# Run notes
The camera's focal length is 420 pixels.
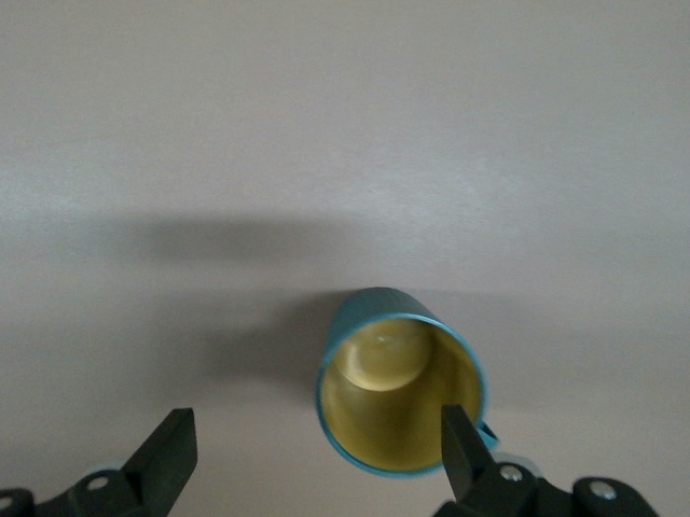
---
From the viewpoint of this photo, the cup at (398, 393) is 28.5 centimeters away.
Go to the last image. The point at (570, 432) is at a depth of 30.0 centimeters.
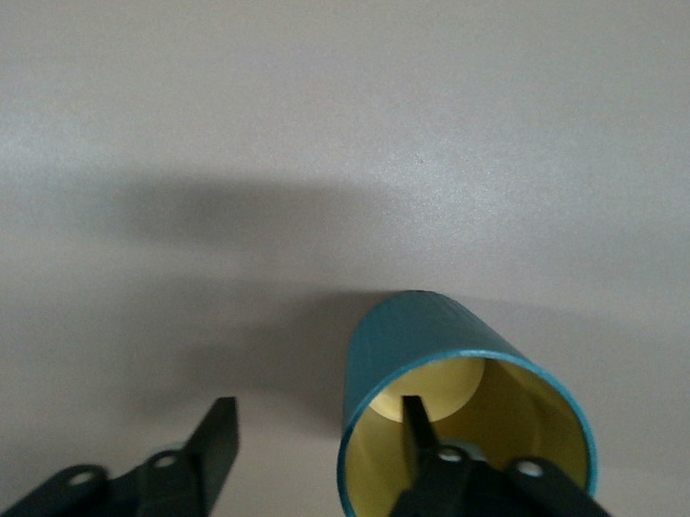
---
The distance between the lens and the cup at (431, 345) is 13.4 centimeters.
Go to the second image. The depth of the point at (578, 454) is 13.7 centimeters.
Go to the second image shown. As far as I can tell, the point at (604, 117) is 20.0 centimeters from the camera.
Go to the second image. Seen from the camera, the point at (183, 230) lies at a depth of 20.9 centimeters.
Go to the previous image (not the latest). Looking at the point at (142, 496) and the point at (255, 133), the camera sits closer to the point at (142, 496).
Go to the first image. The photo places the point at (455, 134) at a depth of 27.6 centimeters.
